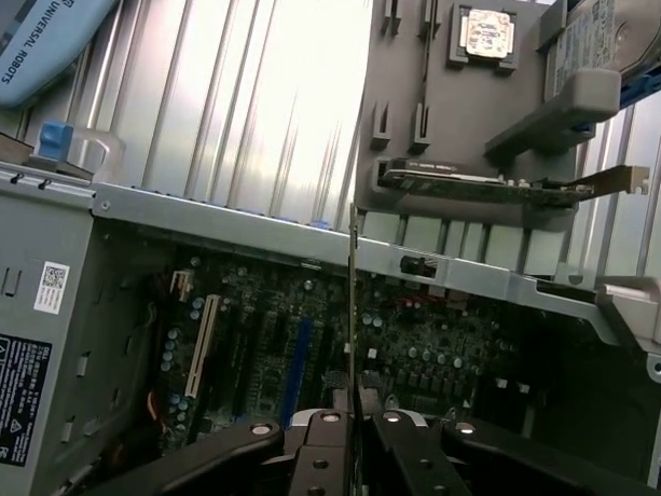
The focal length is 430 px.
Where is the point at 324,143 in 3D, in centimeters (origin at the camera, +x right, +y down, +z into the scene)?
(-0.6, -9.7, 39.7)

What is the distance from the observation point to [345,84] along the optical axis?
402 mm

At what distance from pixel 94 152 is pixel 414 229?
0.873ft

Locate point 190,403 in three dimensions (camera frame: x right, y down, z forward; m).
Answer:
(-0.120, 0.133, 0.359)

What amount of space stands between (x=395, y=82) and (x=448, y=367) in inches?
10.39

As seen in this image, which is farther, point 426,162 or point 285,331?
point 285,331

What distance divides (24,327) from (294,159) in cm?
24.9

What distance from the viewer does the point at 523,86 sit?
40.1 cm

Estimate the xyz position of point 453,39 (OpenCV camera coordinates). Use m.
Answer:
(0.113, -0.192, 0.390)

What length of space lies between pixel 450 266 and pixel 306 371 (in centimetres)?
19.0

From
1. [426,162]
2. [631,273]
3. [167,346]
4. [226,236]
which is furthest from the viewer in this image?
[631,273]

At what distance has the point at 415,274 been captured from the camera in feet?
0.738

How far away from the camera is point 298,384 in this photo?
0.363 meters

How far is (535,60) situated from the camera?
404mm

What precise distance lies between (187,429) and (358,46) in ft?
1.248

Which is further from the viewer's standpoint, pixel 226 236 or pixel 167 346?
pixel 167 346

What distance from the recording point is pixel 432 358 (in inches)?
14.65

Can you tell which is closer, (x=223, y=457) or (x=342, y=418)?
(x=223, y=457)

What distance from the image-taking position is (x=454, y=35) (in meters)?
0.390

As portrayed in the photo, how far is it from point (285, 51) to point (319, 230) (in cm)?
25.3

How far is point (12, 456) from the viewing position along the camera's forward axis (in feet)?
0.706

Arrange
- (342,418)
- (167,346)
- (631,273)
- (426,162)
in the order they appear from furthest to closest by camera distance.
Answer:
(631,273)
(167,346)
(426,162)
(342,418)

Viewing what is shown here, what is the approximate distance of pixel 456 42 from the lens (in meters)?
0.389
